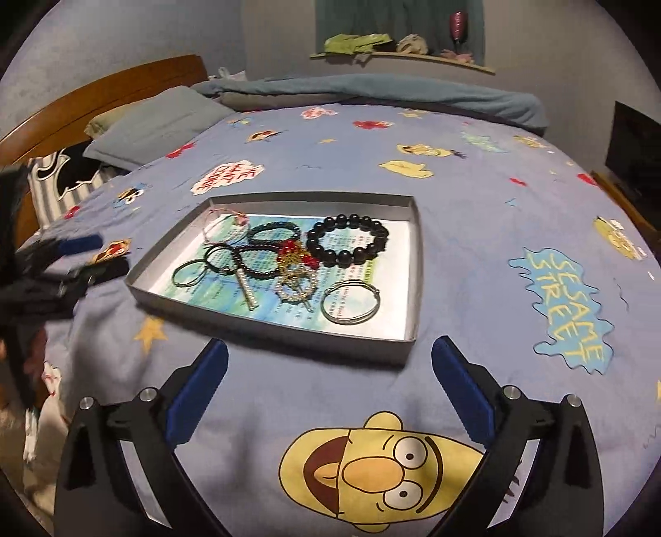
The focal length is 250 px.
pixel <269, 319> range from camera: 21cm
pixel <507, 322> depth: 17cm
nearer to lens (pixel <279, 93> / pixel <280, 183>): pixel <280, 183>
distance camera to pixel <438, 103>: 84cm
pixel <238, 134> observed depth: 74cm
